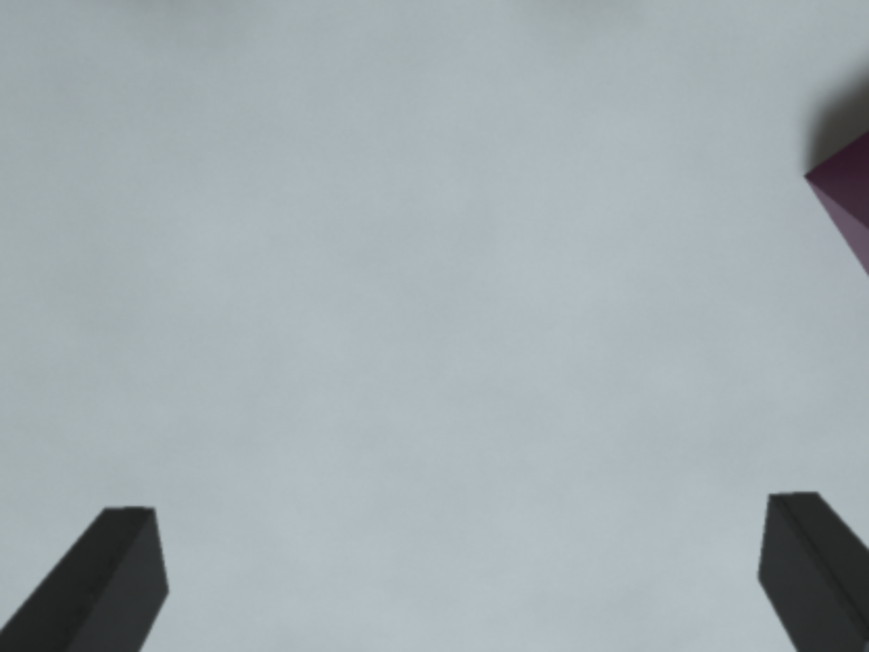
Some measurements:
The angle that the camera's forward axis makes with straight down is 31°.
